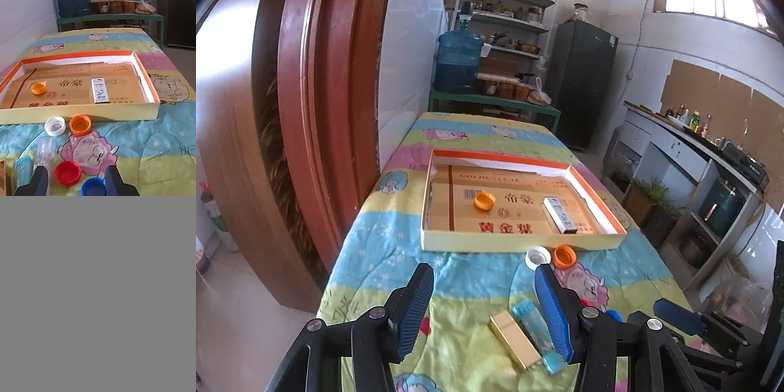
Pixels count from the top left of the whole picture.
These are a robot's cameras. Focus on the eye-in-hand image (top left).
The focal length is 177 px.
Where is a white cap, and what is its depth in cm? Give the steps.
Location: (55, 126)
Edges: (44, 129), (65, 123)
Span in the image = √((65 - 44)² + (129 - 123)²) = 22 px
Actual span ≈ 3.4 cm
Depth = focal length · actual span / span in the image = 177 · 3.4 / 22 = 27.4 cm
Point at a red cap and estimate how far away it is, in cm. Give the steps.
Location: (67, 173)
Edges: (56, 179), (79, 167)
Span in the image = √((79 - 56)² + (179 - 167)²) = 26 px
Actual span ≈ 3.1 cm
Depth = focal length · actual span / span in the image = 177 · 3.1 / 26 = 21.1 cm
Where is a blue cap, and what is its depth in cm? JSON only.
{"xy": [93, 191], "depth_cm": 18.5}
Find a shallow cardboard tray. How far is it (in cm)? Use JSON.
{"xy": [71, 111], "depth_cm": 26.4}
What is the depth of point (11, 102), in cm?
34.4
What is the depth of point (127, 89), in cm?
32.9
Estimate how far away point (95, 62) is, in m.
0.439
